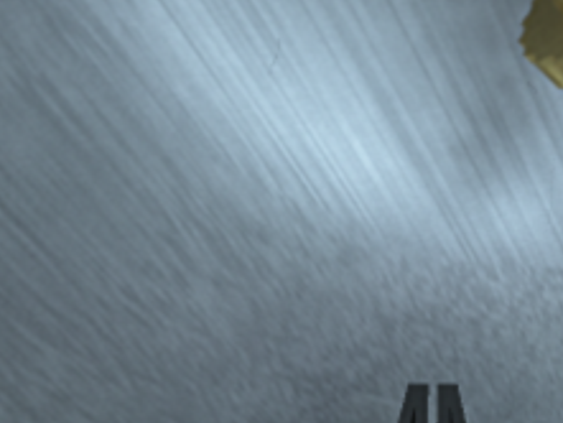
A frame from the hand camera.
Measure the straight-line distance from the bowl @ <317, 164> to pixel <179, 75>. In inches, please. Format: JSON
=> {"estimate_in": 0.8}
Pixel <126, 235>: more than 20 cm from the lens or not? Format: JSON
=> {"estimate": false}
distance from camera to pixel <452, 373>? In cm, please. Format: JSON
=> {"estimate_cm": 12.3}
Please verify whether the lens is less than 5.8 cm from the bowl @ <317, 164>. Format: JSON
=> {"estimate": false}
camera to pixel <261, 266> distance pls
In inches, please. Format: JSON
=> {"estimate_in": 4.7}
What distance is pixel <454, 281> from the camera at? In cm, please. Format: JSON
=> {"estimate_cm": 12.0}
